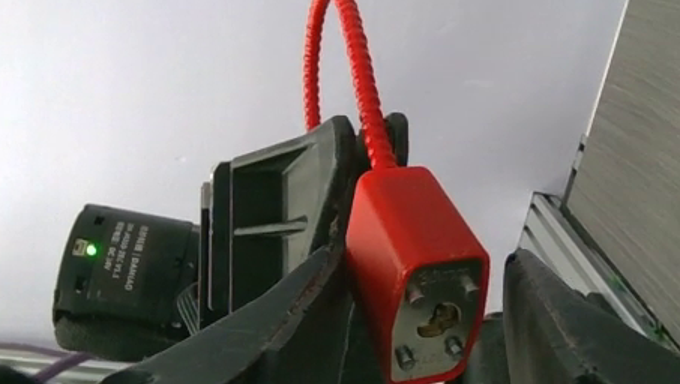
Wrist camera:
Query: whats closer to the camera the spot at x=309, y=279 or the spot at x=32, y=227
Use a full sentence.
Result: The nearer to the camera, of the spot at x=309, y=279 and the spot at x=32, y=227, is the spot at x=309, y=279.
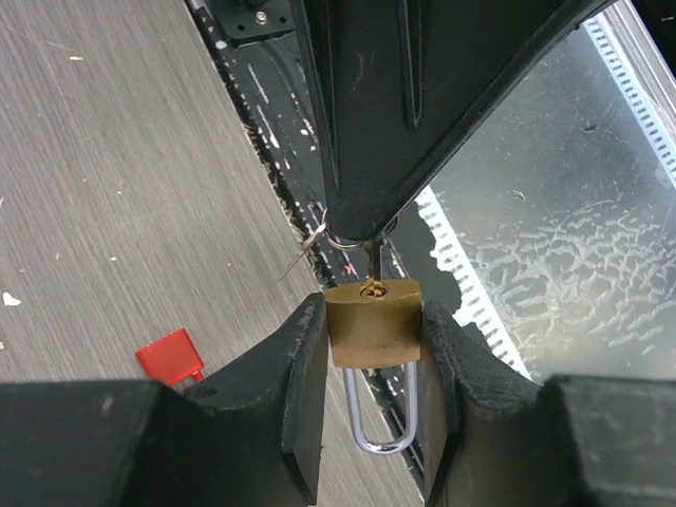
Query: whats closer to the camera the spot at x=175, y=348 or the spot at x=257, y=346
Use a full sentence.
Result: The nearer to the camera, of the spot at x=175, y=348 and the spot at x=257, y=346, is the spot at x=257, y=346.
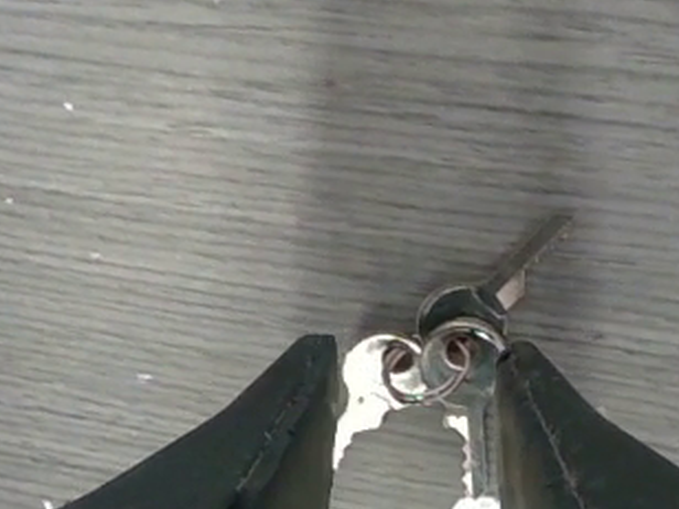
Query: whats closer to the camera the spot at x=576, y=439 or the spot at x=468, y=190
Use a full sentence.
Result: The nearer to the camera, of the spot at x=576, y=439 and the spot at x=468, y=190, is the spot at x=576, y=439.
